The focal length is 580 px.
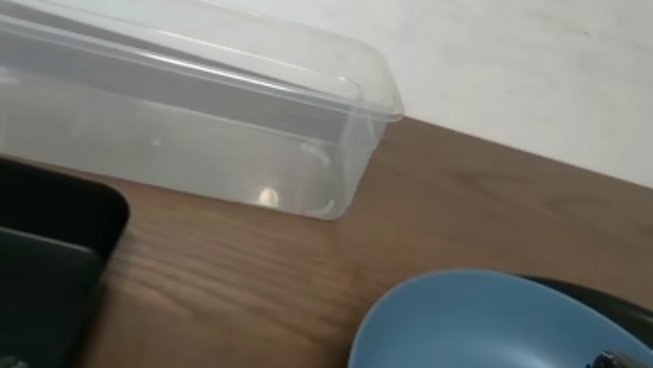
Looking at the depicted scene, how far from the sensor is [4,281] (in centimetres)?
29.4

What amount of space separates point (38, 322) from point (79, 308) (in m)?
0.021

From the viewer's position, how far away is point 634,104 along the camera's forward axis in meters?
0.619

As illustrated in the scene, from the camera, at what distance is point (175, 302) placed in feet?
1.057

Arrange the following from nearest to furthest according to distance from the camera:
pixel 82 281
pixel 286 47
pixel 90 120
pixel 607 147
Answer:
pixel 82 281 → pixel 90 120 → pixel 286 47 → pixel 607 147

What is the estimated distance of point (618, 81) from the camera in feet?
1.991

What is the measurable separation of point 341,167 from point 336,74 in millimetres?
90

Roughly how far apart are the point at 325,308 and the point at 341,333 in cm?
2.0

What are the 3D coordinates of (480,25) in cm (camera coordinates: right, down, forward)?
(15.4, -15.8, 58.3)

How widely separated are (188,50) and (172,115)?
0.400ft

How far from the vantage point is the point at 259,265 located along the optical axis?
368mm

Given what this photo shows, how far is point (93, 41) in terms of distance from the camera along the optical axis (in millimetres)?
324

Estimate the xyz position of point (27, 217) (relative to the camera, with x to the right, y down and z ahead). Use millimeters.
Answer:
(-168, 19, 320)

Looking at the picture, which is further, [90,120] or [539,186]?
[539,186]

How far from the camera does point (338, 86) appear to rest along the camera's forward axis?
458 mm

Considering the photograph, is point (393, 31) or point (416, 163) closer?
point (416, 163)

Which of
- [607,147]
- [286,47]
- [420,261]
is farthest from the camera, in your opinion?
[607,147]

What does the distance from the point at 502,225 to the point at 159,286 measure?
30.1 cm

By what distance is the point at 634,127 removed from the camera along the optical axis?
633 millimetres

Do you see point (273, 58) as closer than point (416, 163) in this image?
Yes

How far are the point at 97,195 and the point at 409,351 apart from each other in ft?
0.617

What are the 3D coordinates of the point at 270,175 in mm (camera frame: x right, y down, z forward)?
(-40, -6, 406)

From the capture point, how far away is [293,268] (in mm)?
377
